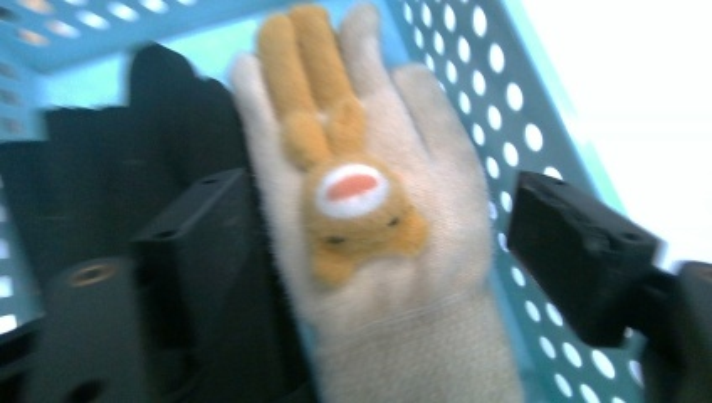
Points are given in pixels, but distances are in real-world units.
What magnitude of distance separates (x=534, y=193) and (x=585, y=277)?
22 millimetres

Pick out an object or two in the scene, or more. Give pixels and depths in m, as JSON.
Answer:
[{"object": "glove", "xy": [376, 210], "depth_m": 0.123}]

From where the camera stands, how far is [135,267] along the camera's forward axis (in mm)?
73

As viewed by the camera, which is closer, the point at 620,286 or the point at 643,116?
the point at 620,286

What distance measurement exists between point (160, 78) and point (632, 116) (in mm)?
238

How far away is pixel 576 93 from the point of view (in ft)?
0.641

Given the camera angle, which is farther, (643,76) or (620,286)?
(643,76)

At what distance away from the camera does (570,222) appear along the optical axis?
0.078 metres

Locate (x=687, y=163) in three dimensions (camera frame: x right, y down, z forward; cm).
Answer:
(17.3, -2.0, 18.9)

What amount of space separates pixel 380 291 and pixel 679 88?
0.205 metres

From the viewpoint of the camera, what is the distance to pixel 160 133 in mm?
150

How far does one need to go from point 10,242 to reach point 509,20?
20.4 cm

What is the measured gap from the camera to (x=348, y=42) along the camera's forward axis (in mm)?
161

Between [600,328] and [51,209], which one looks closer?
[600,328]

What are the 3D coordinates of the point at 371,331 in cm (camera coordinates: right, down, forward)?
(0.5, 4.5, 12.6)

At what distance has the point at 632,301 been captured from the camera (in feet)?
0.237

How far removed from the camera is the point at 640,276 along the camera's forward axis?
2.77 inches

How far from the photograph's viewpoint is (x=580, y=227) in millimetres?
76
